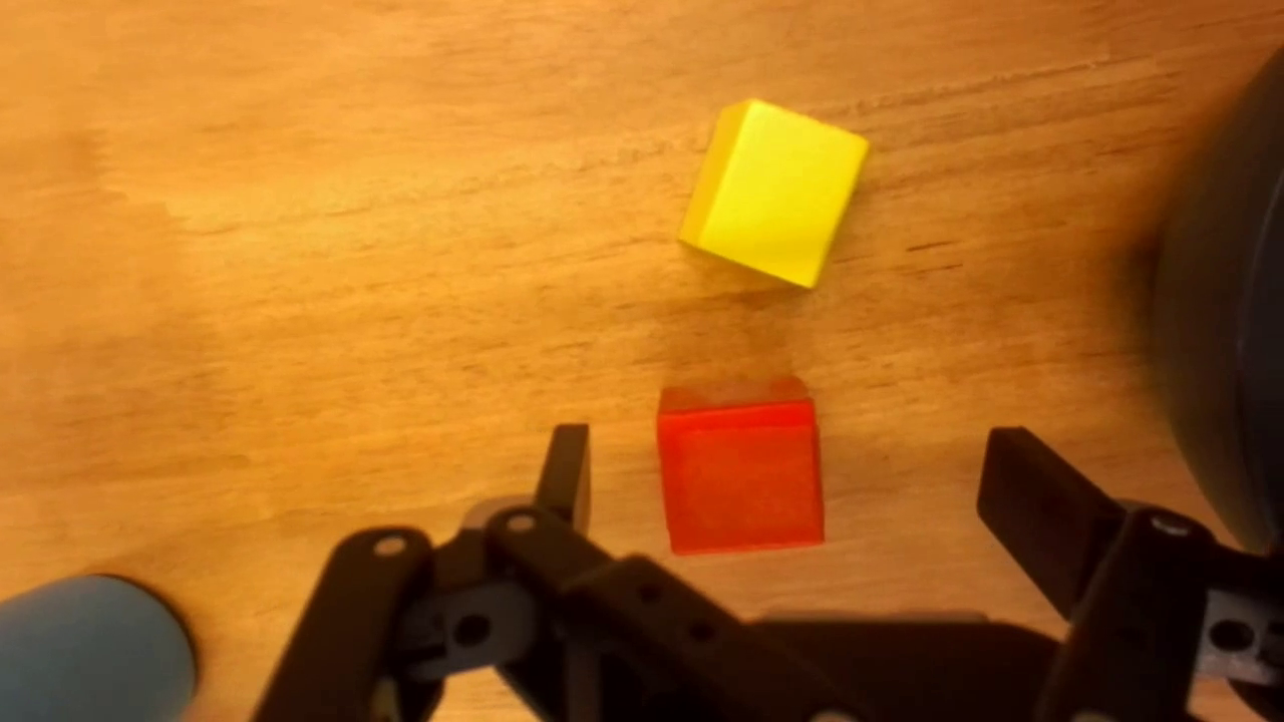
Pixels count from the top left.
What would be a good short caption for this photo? Open gripper over colourful blocks on wood
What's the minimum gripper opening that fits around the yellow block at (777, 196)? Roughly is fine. 4 cm
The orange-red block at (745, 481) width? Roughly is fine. 4 cm
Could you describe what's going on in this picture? A dark gripper with its jaws open reaches over a wooden surface, with a red block between its fingers and a yellow block a little beyond. A rounded blue-grey object pokes in at the lower left corner. On the right edge, part of a large, dark, curved object is visible.
